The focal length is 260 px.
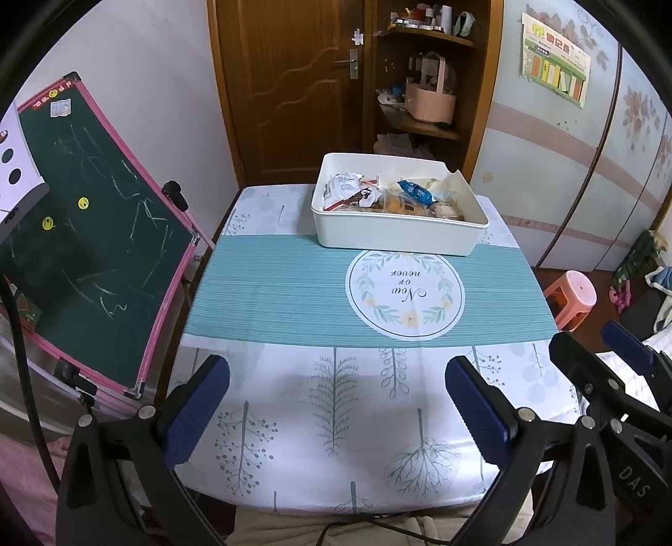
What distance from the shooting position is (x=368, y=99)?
118.4 cm

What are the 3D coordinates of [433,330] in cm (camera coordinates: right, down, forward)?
(14.8, 6.8, 36.3)

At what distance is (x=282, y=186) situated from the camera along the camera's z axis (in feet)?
2.025

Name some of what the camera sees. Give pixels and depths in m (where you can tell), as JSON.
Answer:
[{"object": "white bin", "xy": [395, 239], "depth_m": 0.436}, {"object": "leaf-print cloth", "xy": [336, 398], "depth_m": 0.307}, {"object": "teal runner", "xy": [273, 294], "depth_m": 0.410}, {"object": "pink-framed chalkboard", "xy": [96, 234]}]

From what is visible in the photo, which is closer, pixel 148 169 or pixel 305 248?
pixel 305 248

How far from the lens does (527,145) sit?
742 millimetres

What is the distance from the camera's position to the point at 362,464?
0.252m

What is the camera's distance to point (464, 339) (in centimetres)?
35.1

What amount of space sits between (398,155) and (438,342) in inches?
43.25

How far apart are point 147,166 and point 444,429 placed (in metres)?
1.177

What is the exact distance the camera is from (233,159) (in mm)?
1507

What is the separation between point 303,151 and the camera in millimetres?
1494

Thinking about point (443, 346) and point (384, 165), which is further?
point (384, 165)

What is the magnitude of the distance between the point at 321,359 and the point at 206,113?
4.745 ft

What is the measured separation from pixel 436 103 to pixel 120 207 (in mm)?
1149

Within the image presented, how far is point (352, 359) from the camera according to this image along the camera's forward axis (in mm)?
341

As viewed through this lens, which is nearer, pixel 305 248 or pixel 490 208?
pixel 305 248

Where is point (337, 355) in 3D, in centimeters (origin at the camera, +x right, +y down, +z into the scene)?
(0.5, 9.6, 34.5)
